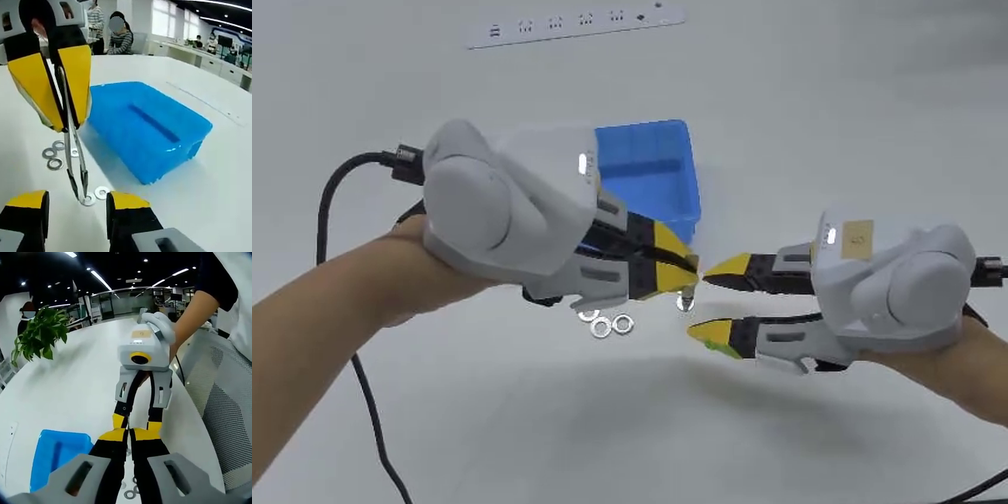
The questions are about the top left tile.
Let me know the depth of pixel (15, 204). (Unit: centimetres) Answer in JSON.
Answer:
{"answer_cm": 7}
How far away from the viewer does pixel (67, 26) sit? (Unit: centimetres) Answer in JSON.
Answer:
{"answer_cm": 9}
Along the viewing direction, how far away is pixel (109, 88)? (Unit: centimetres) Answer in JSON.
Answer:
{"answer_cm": 27}
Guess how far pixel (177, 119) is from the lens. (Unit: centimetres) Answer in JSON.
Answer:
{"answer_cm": 25}
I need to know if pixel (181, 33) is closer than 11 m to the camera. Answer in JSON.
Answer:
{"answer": true}
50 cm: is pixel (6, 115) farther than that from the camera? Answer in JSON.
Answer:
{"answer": false}
